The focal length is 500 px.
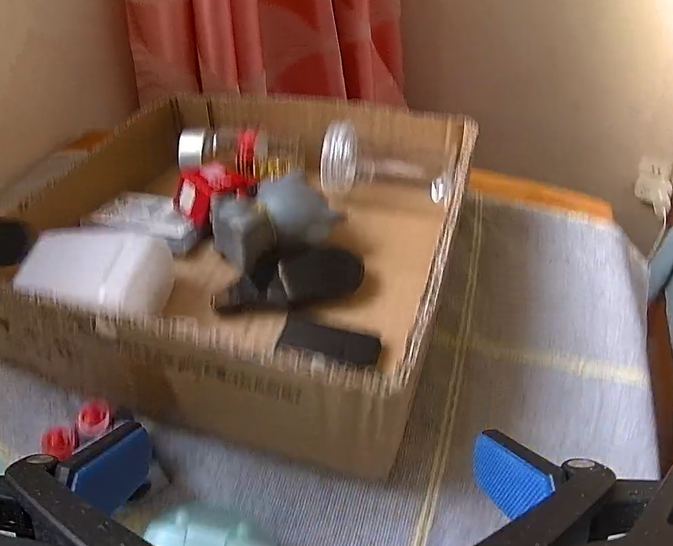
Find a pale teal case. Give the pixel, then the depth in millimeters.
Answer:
(210, 540), 174 millimeters

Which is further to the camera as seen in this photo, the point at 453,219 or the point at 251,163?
the point at 251,163

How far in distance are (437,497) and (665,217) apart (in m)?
1.009

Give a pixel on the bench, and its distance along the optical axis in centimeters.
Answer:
[534,270], 33.1 centimeters

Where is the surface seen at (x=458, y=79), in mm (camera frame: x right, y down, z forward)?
(263, -417, 1001)

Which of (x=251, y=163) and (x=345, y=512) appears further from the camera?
(x=251, y=163)

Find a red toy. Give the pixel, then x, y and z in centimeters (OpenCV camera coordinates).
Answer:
[203, 192], at (-8.2, -5.1, 30.3)

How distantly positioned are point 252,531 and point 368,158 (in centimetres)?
26.3

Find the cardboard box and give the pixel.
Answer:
[264,385]

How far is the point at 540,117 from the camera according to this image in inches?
39.25

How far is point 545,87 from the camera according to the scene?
95.0cm

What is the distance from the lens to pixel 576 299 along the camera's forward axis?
0.311 meters

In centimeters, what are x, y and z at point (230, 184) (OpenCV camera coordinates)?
(-6.7, -5.7, 31.2)

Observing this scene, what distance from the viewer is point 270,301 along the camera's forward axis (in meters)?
0.268

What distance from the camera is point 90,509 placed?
6.6 centimetres

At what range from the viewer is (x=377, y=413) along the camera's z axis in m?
0.172

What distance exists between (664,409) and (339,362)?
2.632 feet

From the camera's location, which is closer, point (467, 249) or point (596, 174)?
point (467, 249)

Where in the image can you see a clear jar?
(385, 162)

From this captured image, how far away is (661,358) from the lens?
0.815 meters

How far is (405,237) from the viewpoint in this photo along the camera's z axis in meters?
0.331

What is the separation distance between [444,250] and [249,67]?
0.449 meters
